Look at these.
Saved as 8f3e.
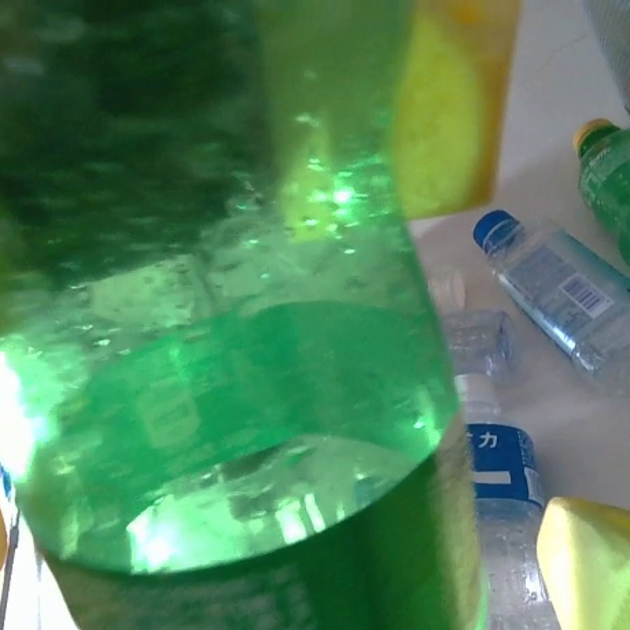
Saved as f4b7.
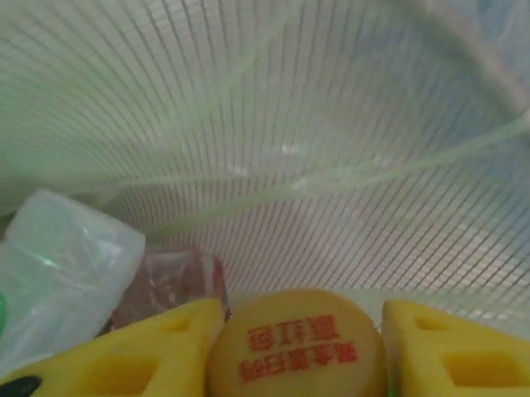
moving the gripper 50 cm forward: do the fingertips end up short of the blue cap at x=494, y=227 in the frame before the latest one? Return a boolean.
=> False
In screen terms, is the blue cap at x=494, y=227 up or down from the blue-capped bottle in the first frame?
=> Up
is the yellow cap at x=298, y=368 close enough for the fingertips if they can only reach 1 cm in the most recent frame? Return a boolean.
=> False
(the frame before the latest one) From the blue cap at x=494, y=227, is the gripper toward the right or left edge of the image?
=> Left
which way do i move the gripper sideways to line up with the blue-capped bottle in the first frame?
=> Right
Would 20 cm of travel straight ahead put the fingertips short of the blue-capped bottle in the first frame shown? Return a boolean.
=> False
